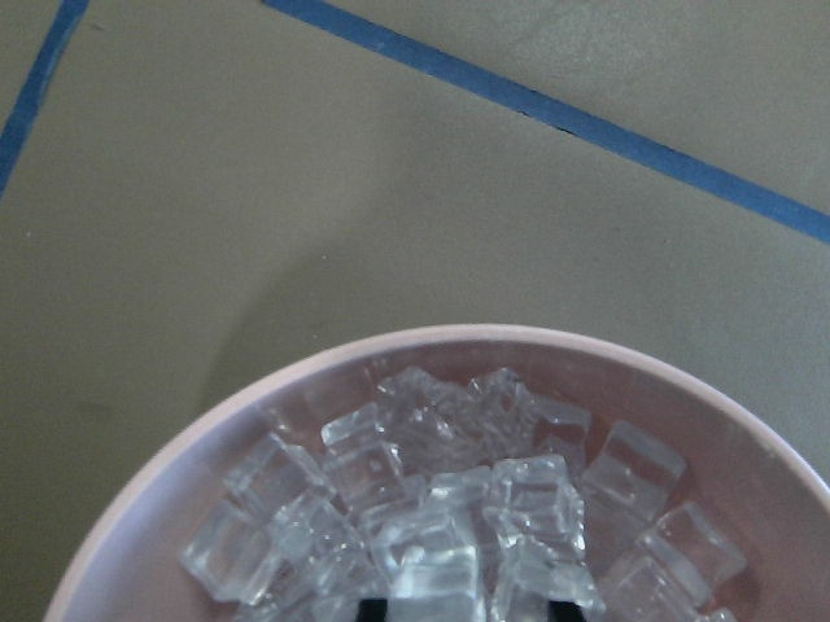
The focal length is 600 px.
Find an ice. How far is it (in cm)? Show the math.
Pixel: (278, 473)
Edge pixels: (248, 508), (310, 456)
Size in the image = sqrt((310 - 248)^2 + (508 - 456)^2) = 81 px
Real size: about 2.3 cm
Depth = focal length * real size / size in the image = 600 * 2.3 / 81 = 17.0 cm
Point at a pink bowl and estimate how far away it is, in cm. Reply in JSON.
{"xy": [754, 485], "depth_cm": 15.1}
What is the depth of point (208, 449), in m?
0.144
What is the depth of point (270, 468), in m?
0.176
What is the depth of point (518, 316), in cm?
22.8
